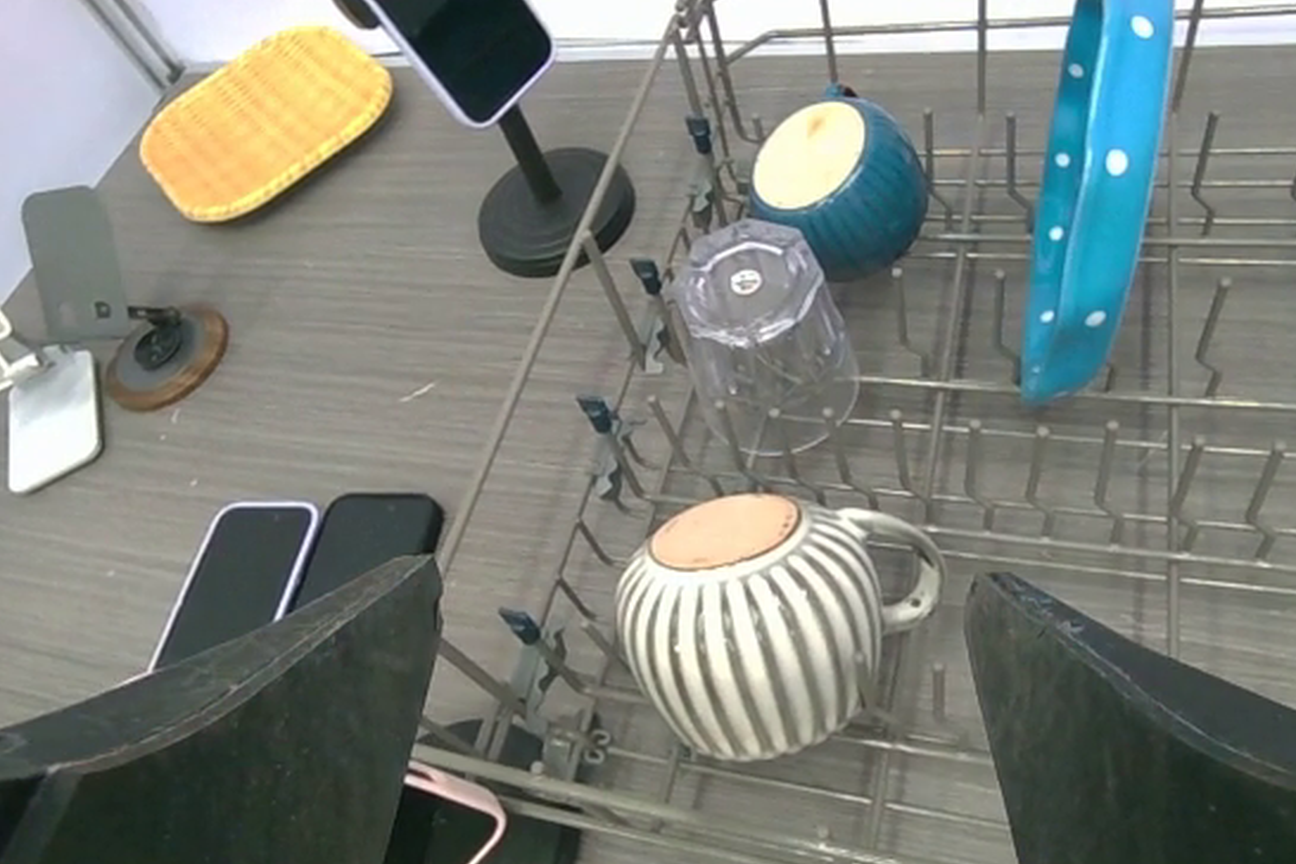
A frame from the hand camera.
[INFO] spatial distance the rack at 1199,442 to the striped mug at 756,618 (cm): 18.9
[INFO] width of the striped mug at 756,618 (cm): 9.9
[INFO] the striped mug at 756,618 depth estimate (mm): 313
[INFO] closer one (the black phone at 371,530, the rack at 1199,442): rack
